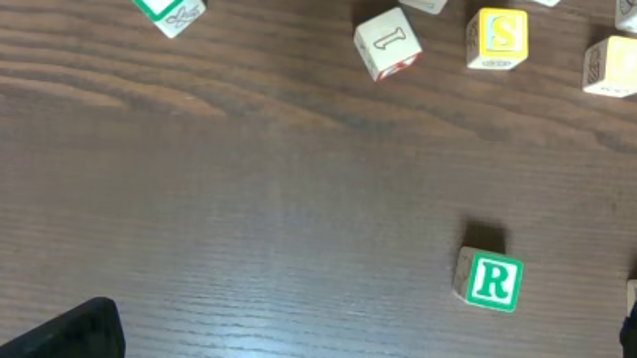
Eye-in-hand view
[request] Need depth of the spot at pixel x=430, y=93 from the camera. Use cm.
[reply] Depth: 32.3 cm.
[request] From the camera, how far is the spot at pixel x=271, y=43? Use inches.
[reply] Its depth is about 12.8 in.
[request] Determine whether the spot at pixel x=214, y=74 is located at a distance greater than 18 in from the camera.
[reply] no
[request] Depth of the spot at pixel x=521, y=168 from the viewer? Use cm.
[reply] Roughly 32.0 cm.
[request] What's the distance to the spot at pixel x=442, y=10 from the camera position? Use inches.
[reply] Approximately 12.7 in.
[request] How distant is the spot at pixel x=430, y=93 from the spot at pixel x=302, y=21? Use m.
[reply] ~0.094 m
